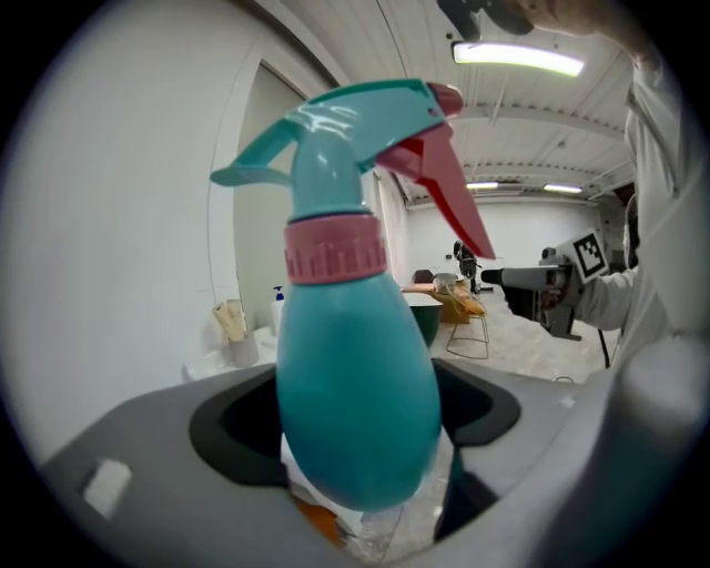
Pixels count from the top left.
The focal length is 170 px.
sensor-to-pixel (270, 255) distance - 2.7 feet.
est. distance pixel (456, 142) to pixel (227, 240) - 11.0 feet.
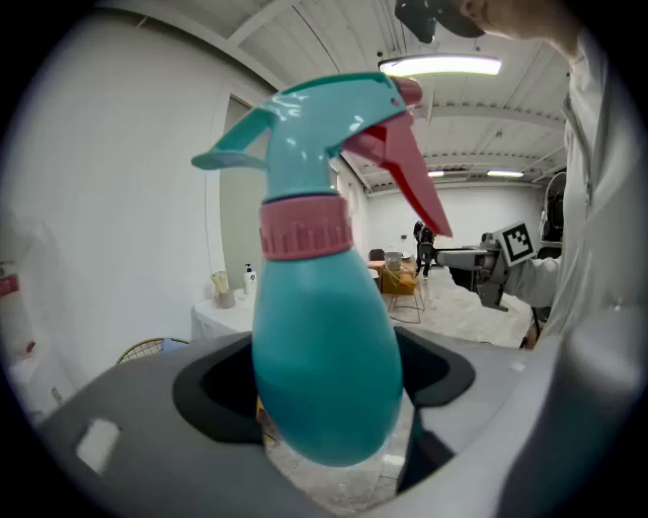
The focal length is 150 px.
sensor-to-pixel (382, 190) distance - 14.9 feet.
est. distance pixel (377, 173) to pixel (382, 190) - 4.0 feet.
